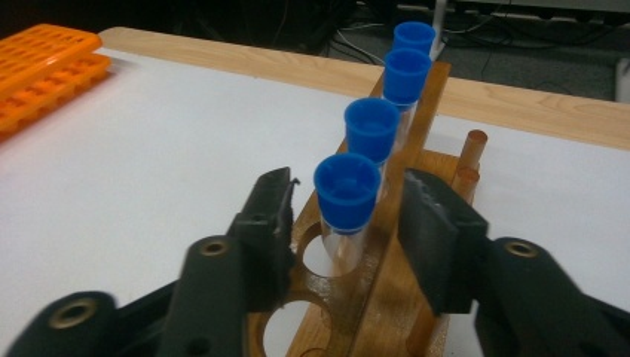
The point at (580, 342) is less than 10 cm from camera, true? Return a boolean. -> true
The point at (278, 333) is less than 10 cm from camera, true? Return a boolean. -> false
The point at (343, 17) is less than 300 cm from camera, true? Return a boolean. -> true
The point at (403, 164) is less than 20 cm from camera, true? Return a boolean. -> true
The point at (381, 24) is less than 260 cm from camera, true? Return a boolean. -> true
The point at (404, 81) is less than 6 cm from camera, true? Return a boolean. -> false
